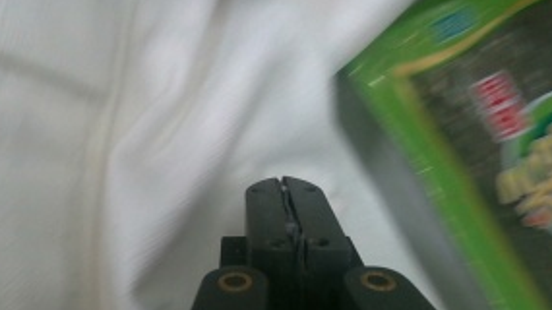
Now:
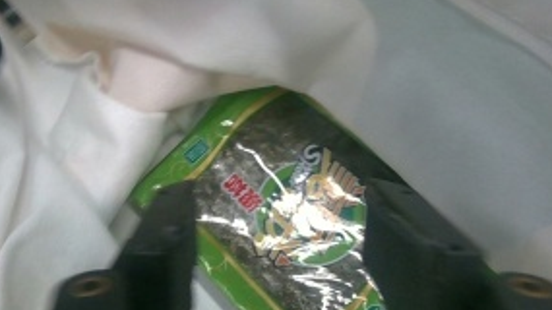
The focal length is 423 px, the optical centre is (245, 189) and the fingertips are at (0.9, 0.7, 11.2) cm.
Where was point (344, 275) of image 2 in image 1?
out of view
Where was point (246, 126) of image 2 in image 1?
[532, 13]
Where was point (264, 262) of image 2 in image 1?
[507, 215]
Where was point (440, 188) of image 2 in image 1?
out of view
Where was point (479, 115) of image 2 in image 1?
out of view
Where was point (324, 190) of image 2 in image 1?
out of view
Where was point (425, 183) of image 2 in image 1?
out of view
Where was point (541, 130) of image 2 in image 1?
out of view
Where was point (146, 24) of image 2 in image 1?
out of view
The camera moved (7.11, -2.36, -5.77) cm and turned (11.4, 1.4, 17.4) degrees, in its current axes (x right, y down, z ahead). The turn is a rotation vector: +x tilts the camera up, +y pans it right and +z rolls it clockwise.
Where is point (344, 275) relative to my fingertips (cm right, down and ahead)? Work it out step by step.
Same point in image 1: out of view, so can't triangulate
Depth: about 17.7 cm
Right of the camera = (x - centre x) * depth / focal length = (344 - 245) * 17.7 / 423 = 4.1 cm
Down from the camera = (y - centre y) * depth / focal length = (275 - 189) * 17.7 / 423 = 3.6 cm
Offset = (right, down, depth) - fingertips = (4.1, 3.6, 17.7) - (0.9, 0.7, 11.2) = (3.2, 2.9, 6.5) cm
Between the fingers? no
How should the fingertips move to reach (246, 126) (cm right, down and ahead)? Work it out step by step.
Same point in image 1: (532, 13)
Lens distortion: small
With the camera's turn undone = (532, 13) rotated by (-11.4, -1.4, -17.4) degrees = (449, 38)
Disparity in x = 449 - 246 = 203 px
Pixels from centre = 449 - 245 = 204 px
Depth = (focal length * move right - pixels from centre * move ahead) / disparity = (423 * 7.11 - 204 * (-5.77)) / 203 = (3007.53 - (-1177.08)) / 203 = 4184.61 / 203 = 20.6 cm
Right of the camera = (x - centre x) * depth / focal length = (246 - 245) * 20.6 / 423 = 0.0 cm
Down from the camera = (y - centre y) * depth / focal length = (126 - 189) * 20.6 / 423 = -3.1 cm
Offset = (right, down, depth) - fingertips = (0.0, -3.1, 20.6) - (0.9, 0.7, 11.2) = (-0.9, -3.8, 9.4) cm
Between the fingers? no
